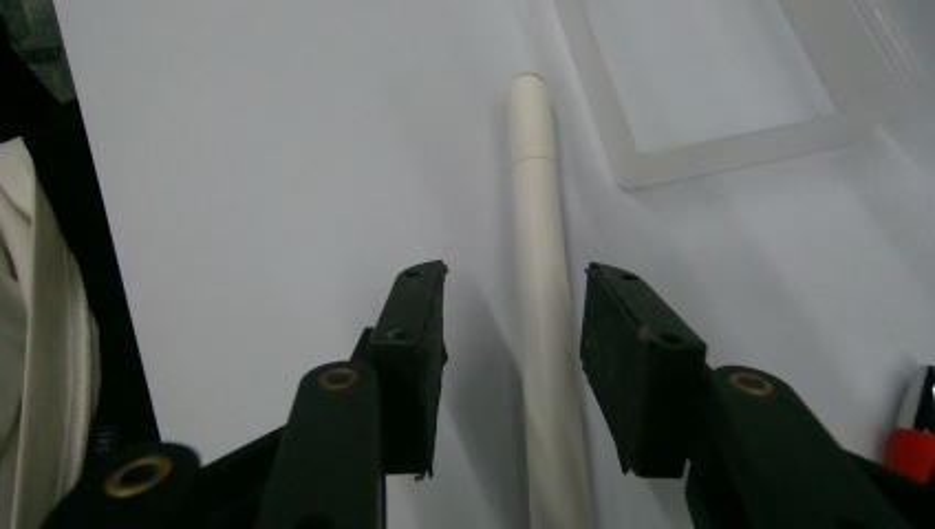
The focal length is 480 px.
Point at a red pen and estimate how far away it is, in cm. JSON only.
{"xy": [909, 446], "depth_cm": 10.4}
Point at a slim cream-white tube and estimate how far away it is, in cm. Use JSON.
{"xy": [559, 433], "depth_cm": 10.8}
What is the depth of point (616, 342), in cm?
8.0
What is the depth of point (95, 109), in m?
0.157
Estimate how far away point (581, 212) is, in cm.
13.4
